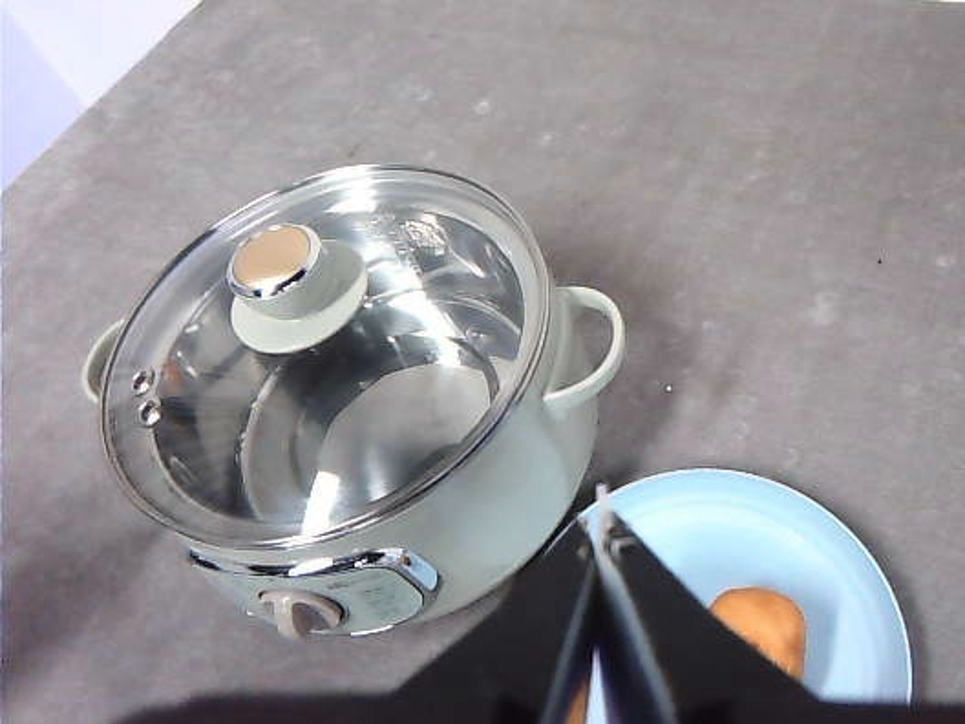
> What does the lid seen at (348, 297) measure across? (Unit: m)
The breadth of the lid seen at (348, 297) is about 0.237 metres.
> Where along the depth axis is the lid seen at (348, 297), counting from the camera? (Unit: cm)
The distance from the camera to the lid seen at (348, 297) is 39.5 centimetres.
